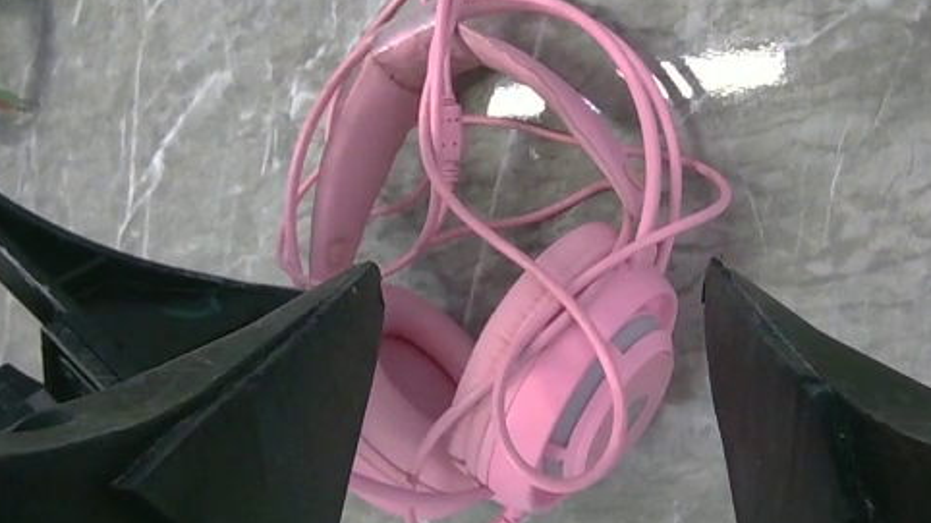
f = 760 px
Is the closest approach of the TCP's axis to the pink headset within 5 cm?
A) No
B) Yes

A)

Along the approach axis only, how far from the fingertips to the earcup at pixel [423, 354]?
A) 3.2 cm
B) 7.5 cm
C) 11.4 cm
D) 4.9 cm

B)

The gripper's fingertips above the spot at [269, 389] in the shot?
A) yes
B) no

A)

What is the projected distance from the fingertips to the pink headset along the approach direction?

1.6 cm

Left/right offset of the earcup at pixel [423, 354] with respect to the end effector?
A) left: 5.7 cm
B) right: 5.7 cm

A)

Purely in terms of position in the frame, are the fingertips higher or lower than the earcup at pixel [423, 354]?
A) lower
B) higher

B)

